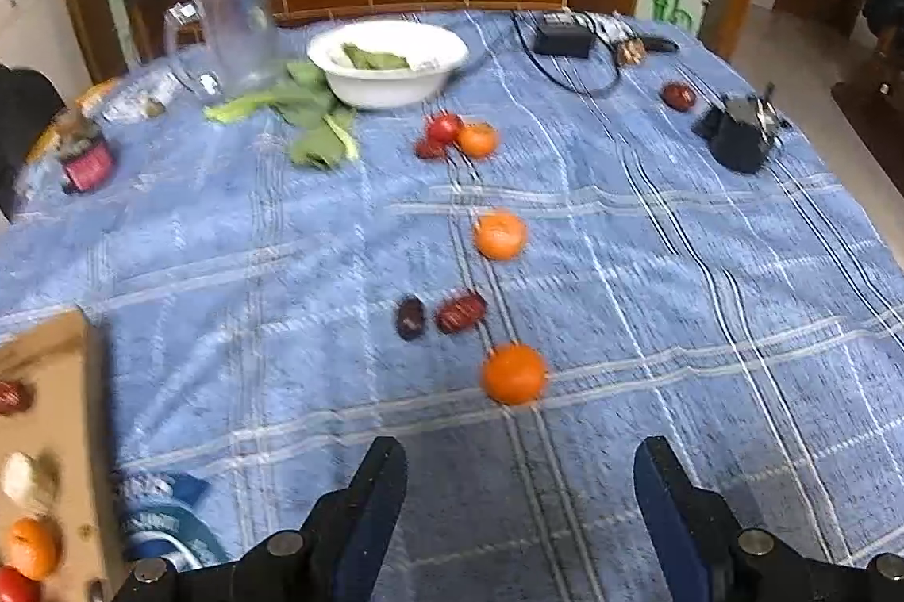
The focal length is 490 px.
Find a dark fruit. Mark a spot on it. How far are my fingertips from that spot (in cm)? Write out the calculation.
Where the fingertips would meet: at (520, 446), depth: about 13.1 cm
Dark fruit: at (463, 312), depth: about 27.9 cm
Ahead = object depth - fingertip depth = 27.9 - 13.1 = 14.8 cm
Right of the fingertips: about -3.3 cm
Down from the fingertips: about -3.9 cm
Straight-line distance = sqrt(ahead^2 + right^2 + down^2) = sqrt(14.8^2 + (-3.3)^2 + (-3.9)^2) = 15.7 cm
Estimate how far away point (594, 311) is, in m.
0.303
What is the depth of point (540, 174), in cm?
36.4
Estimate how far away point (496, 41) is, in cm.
53.0
